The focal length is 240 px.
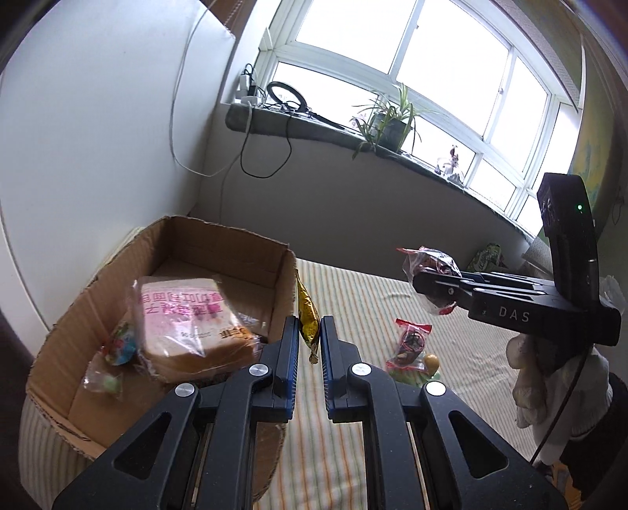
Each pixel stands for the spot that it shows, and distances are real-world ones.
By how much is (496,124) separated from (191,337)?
84.72 inches

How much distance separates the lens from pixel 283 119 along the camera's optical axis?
22.95 inches

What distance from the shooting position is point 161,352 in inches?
5.09

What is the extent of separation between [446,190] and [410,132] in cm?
23.8

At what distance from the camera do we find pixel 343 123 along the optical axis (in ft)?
4.021

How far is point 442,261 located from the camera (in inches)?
7.05

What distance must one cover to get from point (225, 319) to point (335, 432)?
0.137 meters

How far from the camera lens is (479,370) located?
282 millimetres

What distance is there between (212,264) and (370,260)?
26.24 inches

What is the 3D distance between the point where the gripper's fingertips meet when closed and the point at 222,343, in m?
0.068

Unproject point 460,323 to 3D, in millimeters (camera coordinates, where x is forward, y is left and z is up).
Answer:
(373, -279, -114)

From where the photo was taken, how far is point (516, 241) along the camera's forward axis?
0.893m

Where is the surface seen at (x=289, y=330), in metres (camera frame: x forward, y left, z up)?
(0.105, 0.009, -0.031)

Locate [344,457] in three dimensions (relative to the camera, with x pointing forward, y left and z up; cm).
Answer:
(15.3, -2.9, -16.6)

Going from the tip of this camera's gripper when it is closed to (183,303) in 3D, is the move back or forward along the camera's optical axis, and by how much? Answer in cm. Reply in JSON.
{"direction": "forward", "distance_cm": 4.2}

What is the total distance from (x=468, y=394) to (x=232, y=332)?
12.25 inches

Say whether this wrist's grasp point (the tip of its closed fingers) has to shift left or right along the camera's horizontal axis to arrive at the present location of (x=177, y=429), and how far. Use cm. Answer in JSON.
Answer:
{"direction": "left", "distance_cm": 3.5}

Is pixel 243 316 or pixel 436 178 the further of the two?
pixel 436 178

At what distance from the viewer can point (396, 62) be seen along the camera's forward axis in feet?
3.344

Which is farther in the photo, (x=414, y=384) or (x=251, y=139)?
(x=251, y=139)

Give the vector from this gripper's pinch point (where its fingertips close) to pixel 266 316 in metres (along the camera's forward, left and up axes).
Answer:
(0.130, 0.047, -0.026)

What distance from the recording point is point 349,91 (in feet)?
3.773

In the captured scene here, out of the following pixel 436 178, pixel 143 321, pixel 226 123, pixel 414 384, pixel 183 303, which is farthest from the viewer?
pixel 436 178

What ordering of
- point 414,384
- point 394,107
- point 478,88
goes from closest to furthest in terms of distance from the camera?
point 414,384
point 394,107
point 478,88

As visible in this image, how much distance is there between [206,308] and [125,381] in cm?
10.2

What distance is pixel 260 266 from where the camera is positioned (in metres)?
0.290

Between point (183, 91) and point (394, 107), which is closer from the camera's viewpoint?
point (183, 91)
